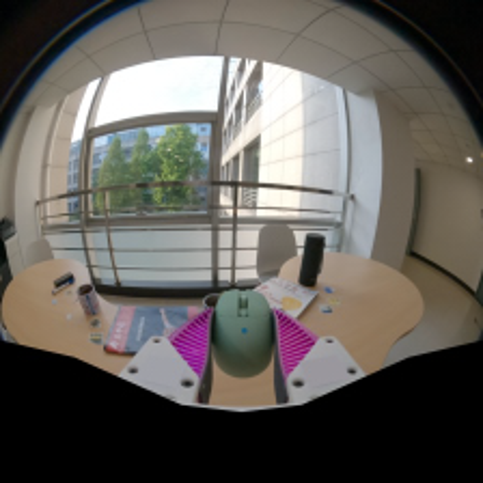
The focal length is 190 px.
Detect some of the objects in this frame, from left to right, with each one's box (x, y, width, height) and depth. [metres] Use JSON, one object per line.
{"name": "red and blue magazine", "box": [104, 306, 101, 48], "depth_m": 0.437}
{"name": "patterned cup", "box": [203, 293, 17, 15], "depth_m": 0.491}
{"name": "white magazine", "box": [254, 278, 65, 41], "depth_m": 0.648}
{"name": "white chair", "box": [257, 224, 41, 58], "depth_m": 1.497}
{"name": "black cylindrical speaker", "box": [298, 233, 28, 54], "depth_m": 0.689}

